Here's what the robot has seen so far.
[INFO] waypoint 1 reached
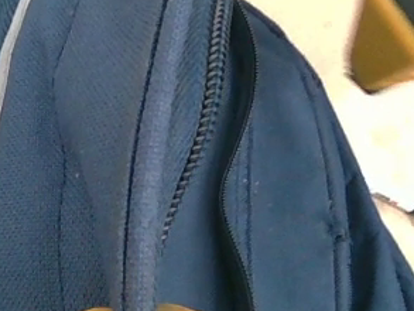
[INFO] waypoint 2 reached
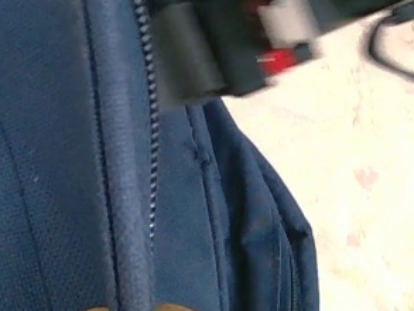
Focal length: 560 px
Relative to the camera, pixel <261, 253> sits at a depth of 0.28 m.
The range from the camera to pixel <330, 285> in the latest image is 0.34 m.
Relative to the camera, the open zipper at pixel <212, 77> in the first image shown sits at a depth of 0.11 m.
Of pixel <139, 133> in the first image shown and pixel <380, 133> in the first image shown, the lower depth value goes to pixel <139, 133> in the first image shown.
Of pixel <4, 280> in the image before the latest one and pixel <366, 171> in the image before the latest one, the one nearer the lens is pixel <4, 280> in the image before the latest one.
